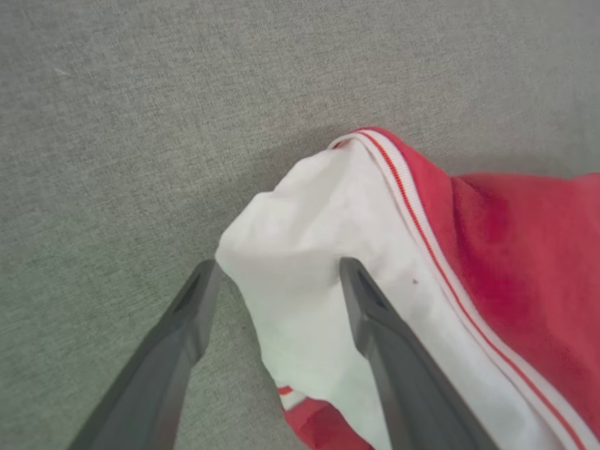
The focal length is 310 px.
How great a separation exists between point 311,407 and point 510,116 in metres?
0.23

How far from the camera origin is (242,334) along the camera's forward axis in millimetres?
139

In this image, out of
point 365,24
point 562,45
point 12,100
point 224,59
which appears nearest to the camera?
point 12,100

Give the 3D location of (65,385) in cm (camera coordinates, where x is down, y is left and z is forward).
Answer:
(6.1, 8.7, 10.9)

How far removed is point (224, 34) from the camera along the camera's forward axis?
12.8 centimetres

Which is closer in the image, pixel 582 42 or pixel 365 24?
pixel 365 24

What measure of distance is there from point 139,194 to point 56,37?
0.211ft

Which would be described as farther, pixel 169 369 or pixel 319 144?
pixel 319 144

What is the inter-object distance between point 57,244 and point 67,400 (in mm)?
60

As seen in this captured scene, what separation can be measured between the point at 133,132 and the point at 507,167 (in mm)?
237

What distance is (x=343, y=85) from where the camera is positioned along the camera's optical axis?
155mm

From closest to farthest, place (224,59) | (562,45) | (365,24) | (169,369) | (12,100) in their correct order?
(169,369)
(12,100)
(224,59)
(365,24)
(562,45)

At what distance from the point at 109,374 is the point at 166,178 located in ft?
0.26

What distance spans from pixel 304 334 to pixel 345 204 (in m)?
0.05

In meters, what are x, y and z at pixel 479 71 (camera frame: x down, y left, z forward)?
(-0.102, -0.119, 0.202)

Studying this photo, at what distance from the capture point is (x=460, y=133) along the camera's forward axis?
195 millimetres

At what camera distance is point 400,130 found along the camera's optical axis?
0.17 metres

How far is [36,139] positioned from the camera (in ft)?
0.33

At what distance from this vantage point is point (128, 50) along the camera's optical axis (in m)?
0.11

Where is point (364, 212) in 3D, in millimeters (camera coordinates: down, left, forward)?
(-4, -23, 108)

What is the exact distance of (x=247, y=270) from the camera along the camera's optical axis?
0.10 meters

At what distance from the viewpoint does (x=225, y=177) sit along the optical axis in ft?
0.43

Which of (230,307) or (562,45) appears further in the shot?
(562,45)
